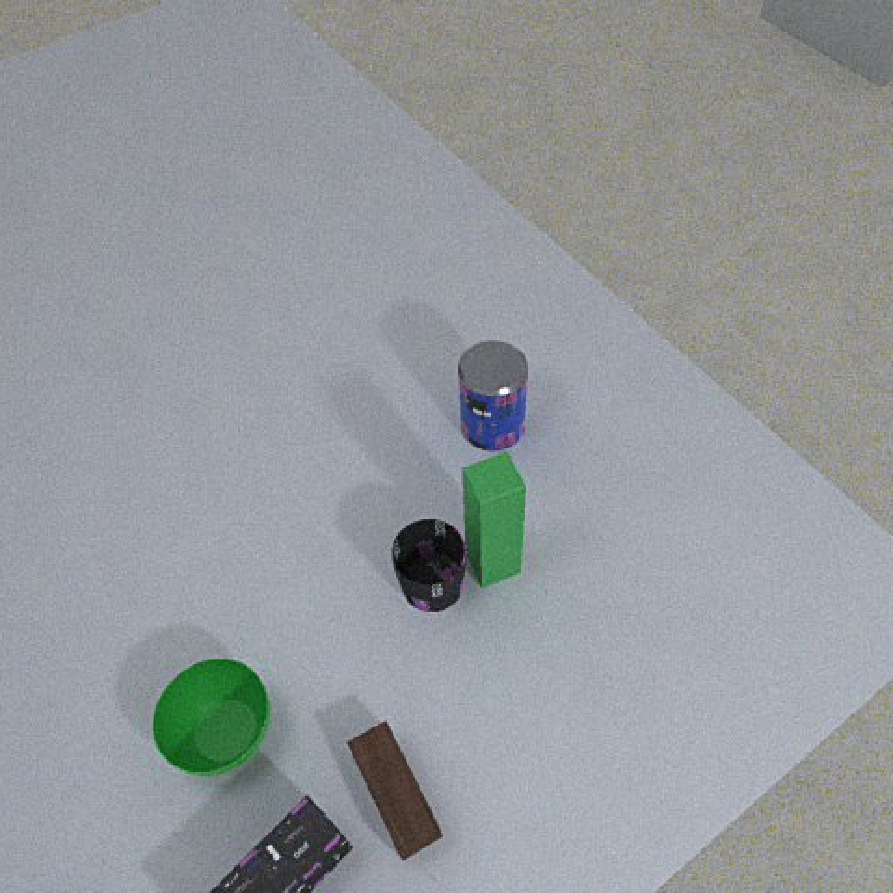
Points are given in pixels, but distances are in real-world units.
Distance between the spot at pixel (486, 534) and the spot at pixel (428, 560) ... 125 millimeters
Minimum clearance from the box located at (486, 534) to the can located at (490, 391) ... 111 millimeters
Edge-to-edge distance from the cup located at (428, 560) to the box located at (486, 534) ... 8 millimeters
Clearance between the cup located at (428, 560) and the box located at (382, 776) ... 119 millimeters
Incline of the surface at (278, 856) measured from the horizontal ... 0°
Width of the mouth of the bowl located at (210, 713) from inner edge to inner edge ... 98 millimeters
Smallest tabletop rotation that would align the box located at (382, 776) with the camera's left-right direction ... 62°
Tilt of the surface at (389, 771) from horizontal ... 0°
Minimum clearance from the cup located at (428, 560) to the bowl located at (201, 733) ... 153 millimeters
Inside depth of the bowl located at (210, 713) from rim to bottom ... 48 millimeters
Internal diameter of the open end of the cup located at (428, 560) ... 69 millimeters
